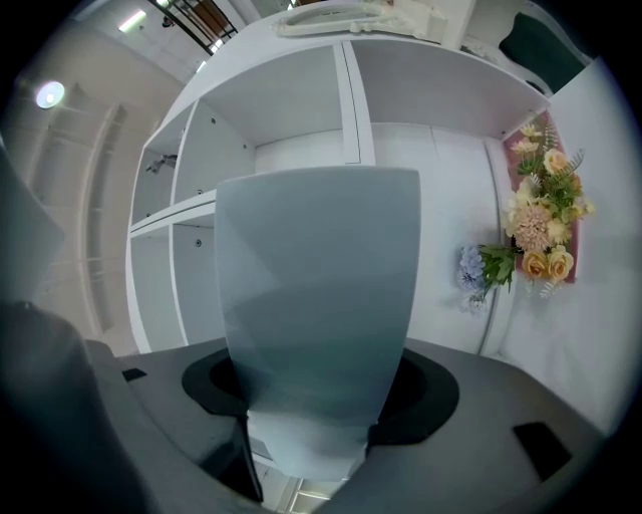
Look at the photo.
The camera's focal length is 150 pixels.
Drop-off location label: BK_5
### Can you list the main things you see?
White shelving, artificial-looking flowers, a pale flat gripper piece, a ceiling light

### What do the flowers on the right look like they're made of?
They look like artificial flowers, probably made of fabric or plastic.

### Could you tell me how far apart the spot at [197, 147] and the spot at [437, 210] really are? (in centimeters) No need to be exact.
roughly 58 cm

### Tell me how far into the scene the panel near [318, 290] sits, measured from the camera. (in centimeters) No need to be exact.
Looks like 6 cm.

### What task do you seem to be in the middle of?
Possibly placing or picking up flowers at a shelf

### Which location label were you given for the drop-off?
BK_5

### Distance of the spot at [266, 393] relative to the panel near [318, 290]? (in centimeters) No need to be exact.
7 cm

